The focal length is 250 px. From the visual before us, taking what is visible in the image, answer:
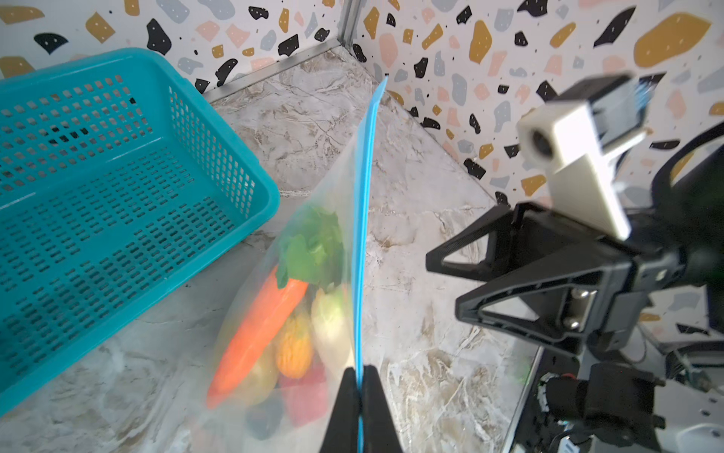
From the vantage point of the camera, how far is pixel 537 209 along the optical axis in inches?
8.06

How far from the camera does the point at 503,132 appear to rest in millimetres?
545

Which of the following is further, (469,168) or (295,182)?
(469,168)

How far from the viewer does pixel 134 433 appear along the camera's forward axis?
0.27 metres

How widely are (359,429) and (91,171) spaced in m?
0.47

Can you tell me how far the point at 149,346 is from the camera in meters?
0.30

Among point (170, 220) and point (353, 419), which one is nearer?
point (353, 419)

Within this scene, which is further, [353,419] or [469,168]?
[469,168]

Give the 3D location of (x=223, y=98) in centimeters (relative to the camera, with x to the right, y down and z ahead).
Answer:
(-23.6, -22.9, 44.6)

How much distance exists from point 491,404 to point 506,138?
483 millimetres

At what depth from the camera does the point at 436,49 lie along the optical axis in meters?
0.53

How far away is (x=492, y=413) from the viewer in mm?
403

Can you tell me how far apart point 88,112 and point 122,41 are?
0.10 m

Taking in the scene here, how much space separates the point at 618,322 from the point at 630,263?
36mm

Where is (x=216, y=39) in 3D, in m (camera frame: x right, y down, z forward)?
(-0.230, -0.303, 0.416)

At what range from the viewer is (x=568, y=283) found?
145mm

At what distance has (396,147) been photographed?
0.53 m
